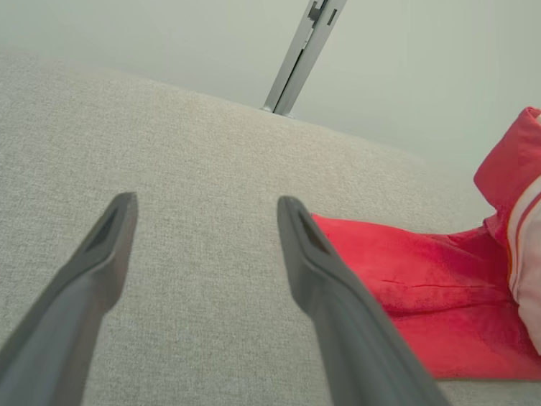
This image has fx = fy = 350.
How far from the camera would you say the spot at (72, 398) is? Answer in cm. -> 6.0 cm.
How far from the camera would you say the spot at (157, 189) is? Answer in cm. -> 28.8 cm.
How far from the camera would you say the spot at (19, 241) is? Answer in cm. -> 20.1 cm.
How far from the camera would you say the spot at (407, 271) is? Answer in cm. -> 33.8 cm.
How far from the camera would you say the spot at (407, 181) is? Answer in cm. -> 51.7 cm.
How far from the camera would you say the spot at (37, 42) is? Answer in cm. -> 68.0 cm.
